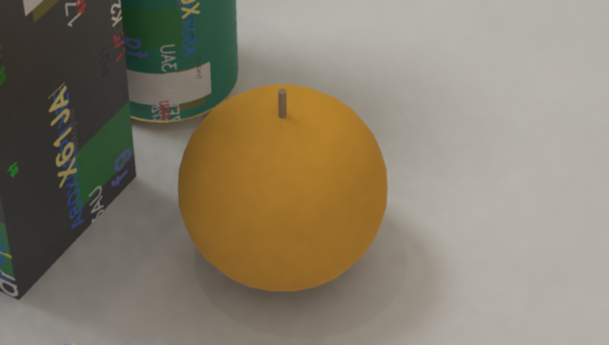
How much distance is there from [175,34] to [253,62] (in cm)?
6.3

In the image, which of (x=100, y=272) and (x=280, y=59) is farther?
(x=280, y=59)

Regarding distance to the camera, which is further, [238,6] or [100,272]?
[238,6]

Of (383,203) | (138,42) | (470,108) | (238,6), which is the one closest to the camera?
(383,203)

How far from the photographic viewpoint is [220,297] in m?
0.531

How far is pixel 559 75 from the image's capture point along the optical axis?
611mm

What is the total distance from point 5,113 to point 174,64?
3.86 inches

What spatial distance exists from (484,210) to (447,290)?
0.129 ft

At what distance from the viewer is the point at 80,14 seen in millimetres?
498

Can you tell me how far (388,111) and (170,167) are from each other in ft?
0.272

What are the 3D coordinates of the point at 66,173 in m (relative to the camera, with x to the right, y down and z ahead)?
(-0.076, 0.000, 0.526)

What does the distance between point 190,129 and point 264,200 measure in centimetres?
10.5

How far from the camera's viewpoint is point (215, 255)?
0.507 m

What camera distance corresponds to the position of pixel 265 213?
49.2 cm

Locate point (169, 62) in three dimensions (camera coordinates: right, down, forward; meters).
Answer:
(-0.047, -0.038, 0.566)

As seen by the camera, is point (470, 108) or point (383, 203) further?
point (470, 108)

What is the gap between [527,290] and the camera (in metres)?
0.534

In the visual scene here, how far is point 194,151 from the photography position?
1.665ft

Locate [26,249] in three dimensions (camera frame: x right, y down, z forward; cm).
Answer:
(-8.9, 2.4, 52.1)

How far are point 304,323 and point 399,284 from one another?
0.036m

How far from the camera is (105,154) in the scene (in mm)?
544

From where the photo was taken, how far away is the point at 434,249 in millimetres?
547

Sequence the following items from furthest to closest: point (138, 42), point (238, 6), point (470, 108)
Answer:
point (238, 6), point (470, 108), point (138, 42)
